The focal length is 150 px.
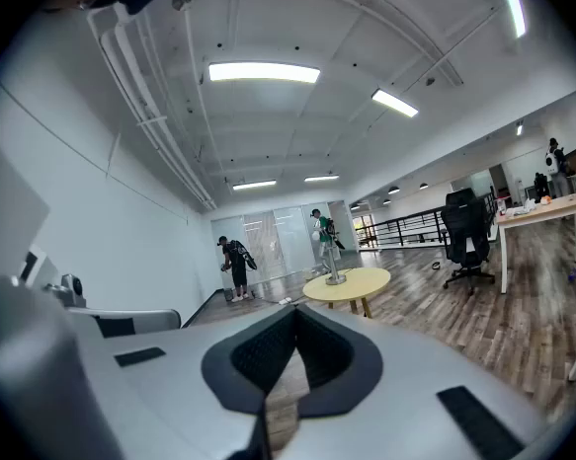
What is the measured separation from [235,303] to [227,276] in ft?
6.28

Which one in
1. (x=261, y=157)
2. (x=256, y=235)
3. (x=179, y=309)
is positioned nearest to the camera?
(x=179, y=309)

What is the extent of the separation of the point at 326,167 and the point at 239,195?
365.6 cm

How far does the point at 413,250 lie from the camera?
358.9 cm

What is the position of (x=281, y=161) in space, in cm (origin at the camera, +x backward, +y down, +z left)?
(-479.3, -232.5, 24.3)

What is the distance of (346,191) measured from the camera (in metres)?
6.22

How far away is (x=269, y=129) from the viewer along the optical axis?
3.29 metres

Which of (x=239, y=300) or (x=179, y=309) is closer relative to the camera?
(x=179, y=309)

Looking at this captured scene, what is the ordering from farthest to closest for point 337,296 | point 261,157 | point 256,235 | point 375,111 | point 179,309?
point 256,235, point 261,157, point 375,111, point 179,309, point 337,296

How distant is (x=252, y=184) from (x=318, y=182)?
3.21 meters

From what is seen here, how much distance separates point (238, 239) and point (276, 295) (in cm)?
277.5

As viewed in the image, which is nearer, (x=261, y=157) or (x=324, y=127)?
(x=324, y=127)

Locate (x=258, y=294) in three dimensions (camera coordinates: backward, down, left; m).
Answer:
(-3.602, 1.653, 0.765)

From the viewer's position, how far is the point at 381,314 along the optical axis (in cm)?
150.0

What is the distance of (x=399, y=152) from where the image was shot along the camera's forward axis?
11.356ft

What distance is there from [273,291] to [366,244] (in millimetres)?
4726

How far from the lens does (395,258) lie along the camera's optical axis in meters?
3.52

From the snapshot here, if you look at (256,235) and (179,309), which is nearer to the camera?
(179,309)

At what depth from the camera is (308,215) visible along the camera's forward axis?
5932 mm

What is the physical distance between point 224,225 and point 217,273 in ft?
5.74

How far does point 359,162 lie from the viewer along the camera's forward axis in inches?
199.56

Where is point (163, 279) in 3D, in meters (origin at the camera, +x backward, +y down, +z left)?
(-2.038, 0.831, 2.104)

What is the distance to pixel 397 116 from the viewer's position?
9.987ft
